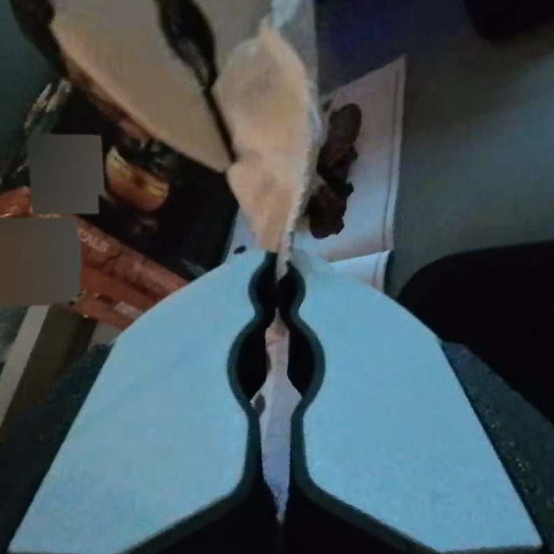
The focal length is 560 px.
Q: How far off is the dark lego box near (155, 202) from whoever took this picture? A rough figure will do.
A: 483 millimetres
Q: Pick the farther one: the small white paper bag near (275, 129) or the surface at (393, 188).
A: the surface at (393, 188)
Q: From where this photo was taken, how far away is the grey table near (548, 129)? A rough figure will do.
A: 373 millimetres
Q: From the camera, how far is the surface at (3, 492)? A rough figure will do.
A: 71 millimetres
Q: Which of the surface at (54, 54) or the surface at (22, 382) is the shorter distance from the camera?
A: the surface at (54, 54)
